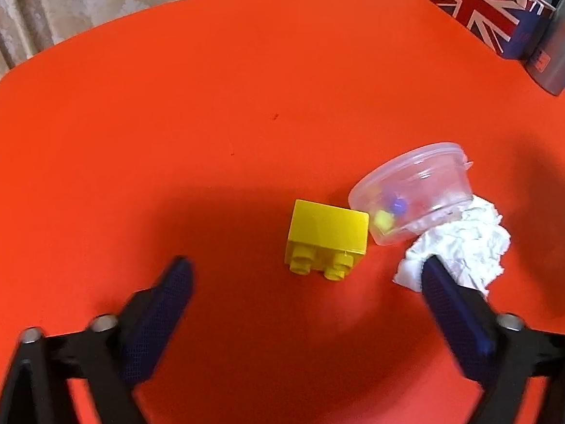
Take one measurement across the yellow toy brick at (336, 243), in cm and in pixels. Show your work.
True size ≈ 3.1 cm
Opposite edges: (289, 234), (365, 249)
Size in the image = √((365 - 289)² + (249 - 234)²) = 77 px
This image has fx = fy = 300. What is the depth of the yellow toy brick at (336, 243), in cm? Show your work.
Distance from the camera = focal length · true size / size in the image = 300 · 3.1 / 77 = 12.1 cm
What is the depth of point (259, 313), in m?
0.123
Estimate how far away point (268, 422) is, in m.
0.095
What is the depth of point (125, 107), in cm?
18.3
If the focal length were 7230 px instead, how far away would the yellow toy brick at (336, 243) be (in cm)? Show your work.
Distance from the camera = focal length · true size / size in the image = 7230 · 3.1 / 77 = 291.1 cm
